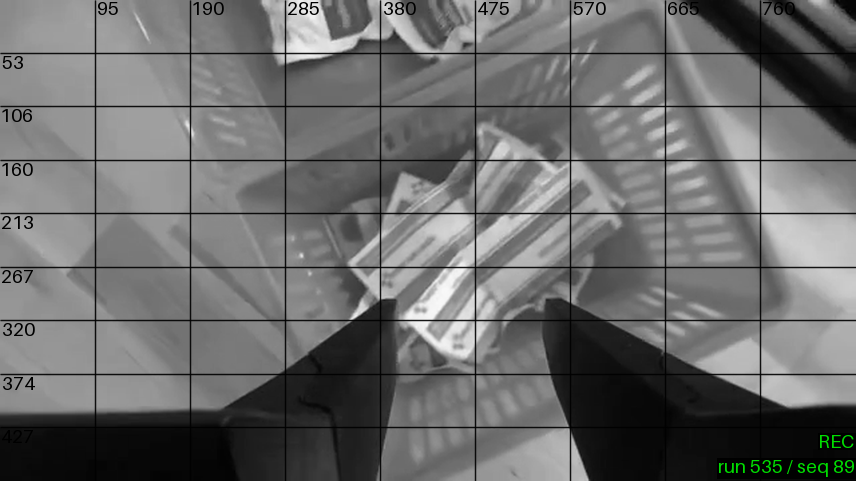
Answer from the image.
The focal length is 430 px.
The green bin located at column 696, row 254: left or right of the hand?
right

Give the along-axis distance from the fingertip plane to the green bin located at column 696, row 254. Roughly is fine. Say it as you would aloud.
six centimetres

